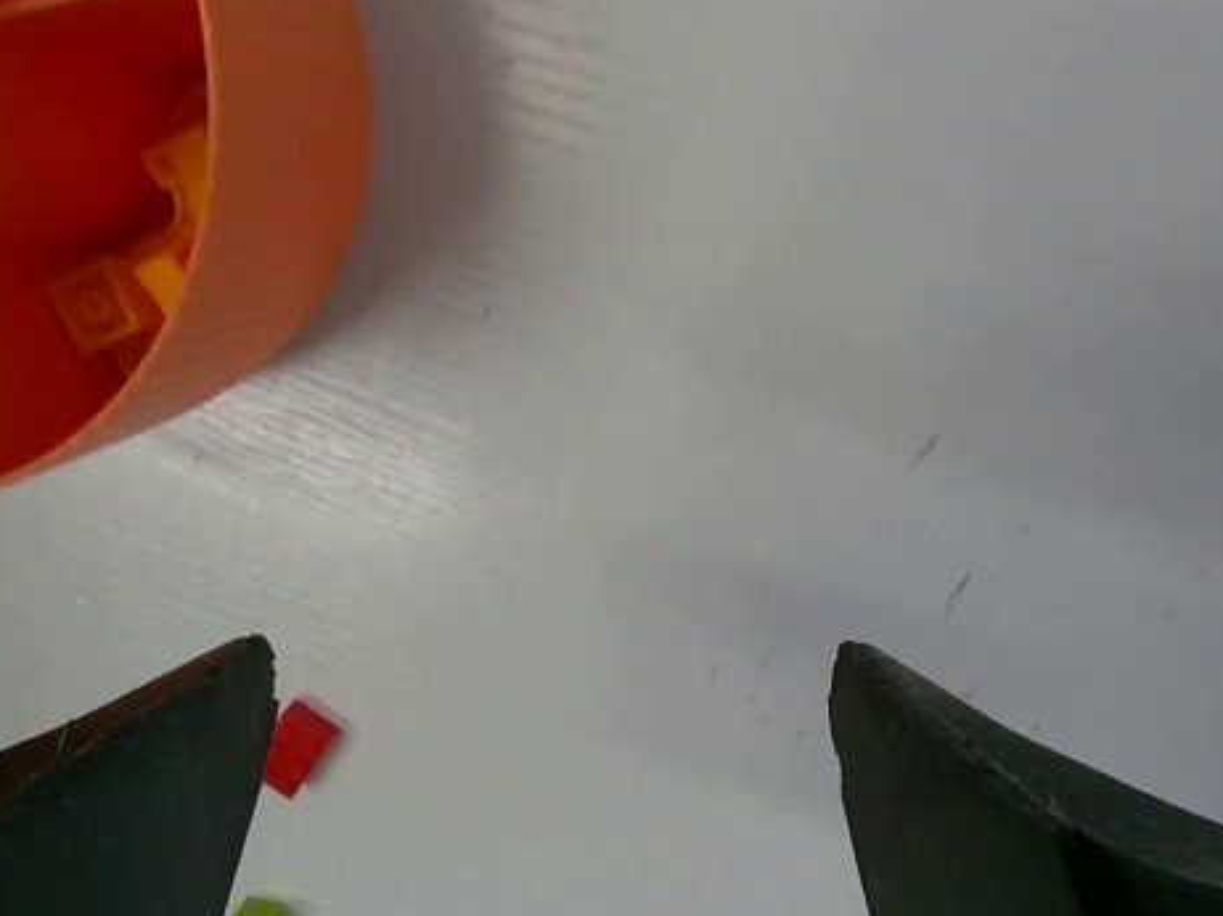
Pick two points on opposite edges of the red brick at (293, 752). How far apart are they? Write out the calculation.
True size ≈ 2.7 cm
Endpoints: (270, 788), (322, 710)
Size in pixels = √((322 − 270)² + (788 − 710)²) = 94 px
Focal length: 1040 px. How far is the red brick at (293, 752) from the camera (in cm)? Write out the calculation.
Depth = focal length × true size / size in pixels = 1040 × 2.7 / 94 = 29.9 cm
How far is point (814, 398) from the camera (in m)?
0.249
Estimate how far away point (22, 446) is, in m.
0.199
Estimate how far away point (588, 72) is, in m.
0.235
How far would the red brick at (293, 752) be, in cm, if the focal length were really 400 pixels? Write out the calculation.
Depth = focal length × true size / size in pixels = 400 × 2.7 / 94 = 11.5 cm
